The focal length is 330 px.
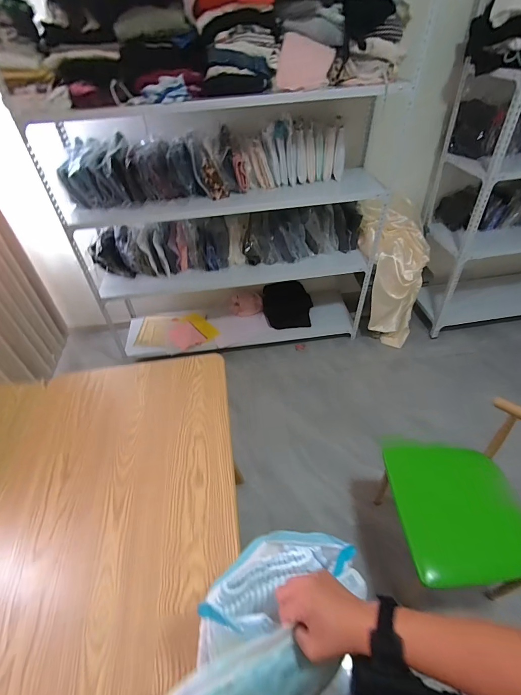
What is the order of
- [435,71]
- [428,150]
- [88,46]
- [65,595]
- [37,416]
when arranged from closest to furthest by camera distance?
[65,595], [37,416], [88,46], [435,71], [428,150]

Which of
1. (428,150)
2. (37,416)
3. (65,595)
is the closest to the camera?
(65,595)

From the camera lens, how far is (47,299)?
1970mm

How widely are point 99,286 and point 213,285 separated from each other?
25.31 inches

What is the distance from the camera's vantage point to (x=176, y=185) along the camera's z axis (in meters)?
1.612

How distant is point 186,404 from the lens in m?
1.020

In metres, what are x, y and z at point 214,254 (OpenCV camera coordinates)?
(-0.253, -0.511, 1.832)

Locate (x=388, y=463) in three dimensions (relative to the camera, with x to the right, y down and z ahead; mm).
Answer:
(447, 405, 1166)

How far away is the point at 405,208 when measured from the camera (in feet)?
6.334

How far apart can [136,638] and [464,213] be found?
2680 mm

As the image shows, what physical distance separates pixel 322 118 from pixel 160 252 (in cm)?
108.9

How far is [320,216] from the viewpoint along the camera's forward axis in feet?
6.032

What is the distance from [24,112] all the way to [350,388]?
215.4 cm

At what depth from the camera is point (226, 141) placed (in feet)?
5.218

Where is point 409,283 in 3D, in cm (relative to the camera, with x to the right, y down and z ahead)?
(86.7, -37.2, 194.7)

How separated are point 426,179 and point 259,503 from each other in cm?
205.6

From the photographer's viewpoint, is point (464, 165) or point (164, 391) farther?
point (464, 165)

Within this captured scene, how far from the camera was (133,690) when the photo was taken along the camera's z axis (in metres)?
0.582

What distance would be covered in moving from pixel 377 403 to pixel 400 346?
41.4 cm

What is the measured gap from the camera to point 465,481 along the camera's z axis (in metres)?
1.096

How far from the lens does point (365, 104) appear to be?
160.7 centimetres

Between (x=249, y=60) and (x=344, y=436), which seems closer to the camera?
(x=249, y=60)

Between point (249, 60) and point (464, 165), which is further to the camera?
point (464, 165)
